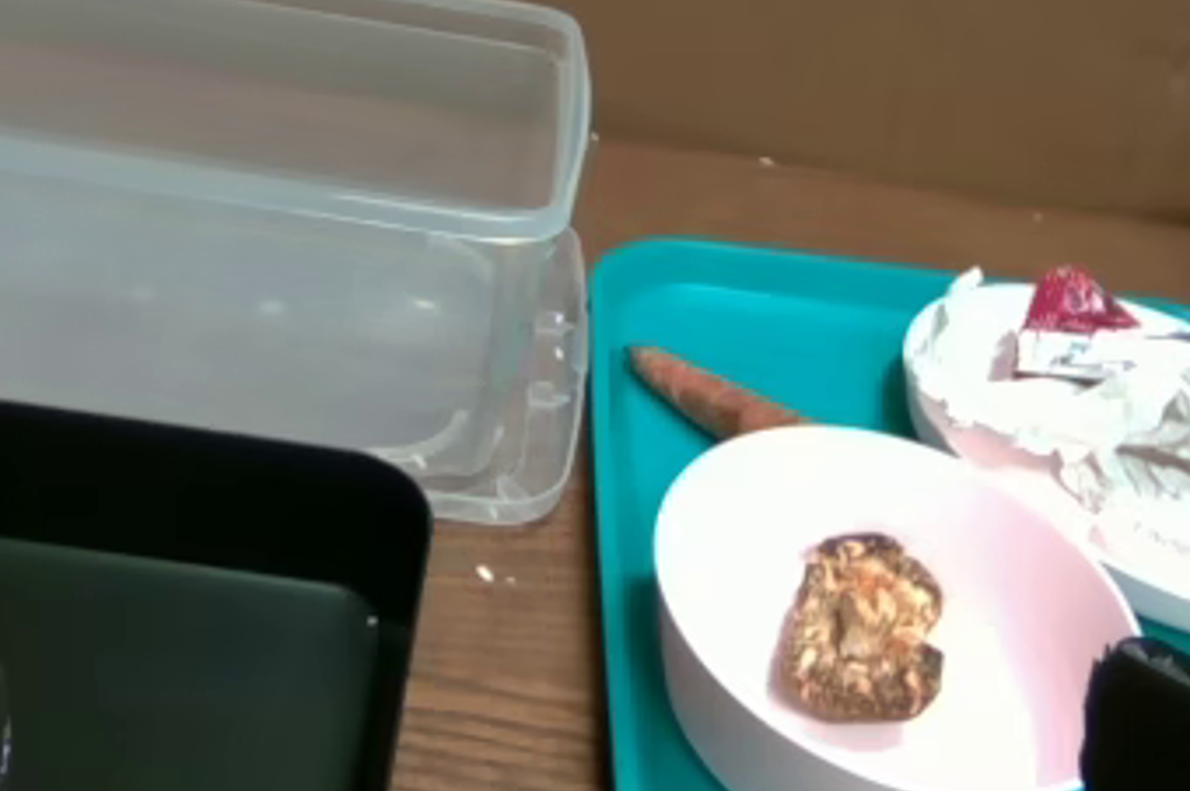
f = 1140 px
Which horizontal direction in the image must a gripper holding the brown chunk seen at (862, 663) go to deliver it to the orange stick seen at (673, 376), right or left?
left
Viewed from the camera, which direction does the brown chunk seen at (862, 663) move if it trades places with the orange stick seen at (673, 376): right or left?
left
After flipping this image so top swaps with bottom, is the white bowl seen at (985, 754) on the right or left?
right
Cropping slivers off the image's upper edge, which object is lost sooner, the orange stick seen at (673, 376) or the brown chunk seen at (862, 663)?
the orange stick
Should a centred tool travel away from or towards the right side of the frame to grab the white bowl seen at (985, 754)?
towards
